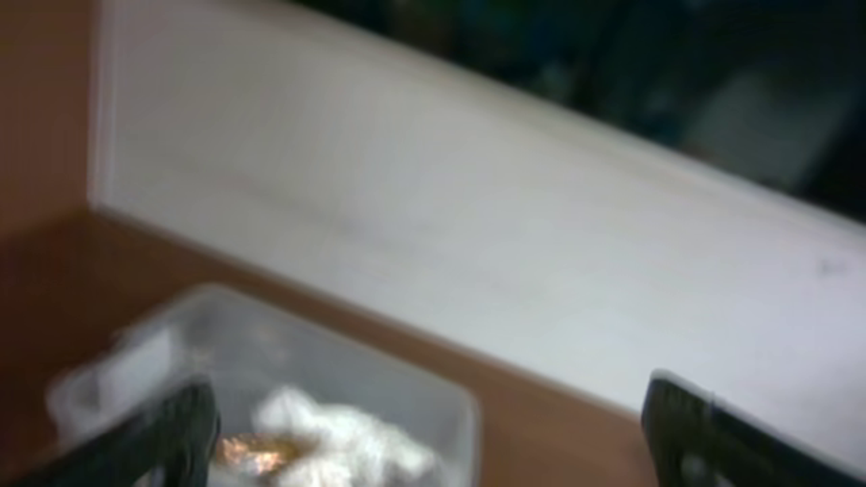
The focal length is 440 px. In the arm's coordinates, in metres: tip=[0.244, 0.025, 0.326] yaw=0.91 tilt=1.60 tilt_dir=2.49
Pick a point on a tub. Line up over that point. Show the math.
Tub: at (433, 440)
Where the gripper would land: below the image
Offset right in the image ~ 0.114 m
Offset up in the image ~ 0.279 m
Image right, in the arm's axes = (cos(yaw), sin(yaw)) = (cos(0.91), sin(0.91)) = (0.614, 0.790)
Image up, in the arm's axes = (-sin(yaw), cos(yaw)) = (-0.790, 0.614)
Move = offset right * image right + offset up * image up = 0.114 * (0.614, 0.790) + 0.279 * (-0.790, 0.614) = (-0.150, 0.261) m
Target = tip + move = (0.244, 0.025) + (-0.150, 0.261) = (0.094, 0.286) m
Length of the move = sqrt((-0.150)**2 + 0.261**2) = 0.301 m
Lined up already (within 0.02 m)? 0.301 >= 0.02, so no
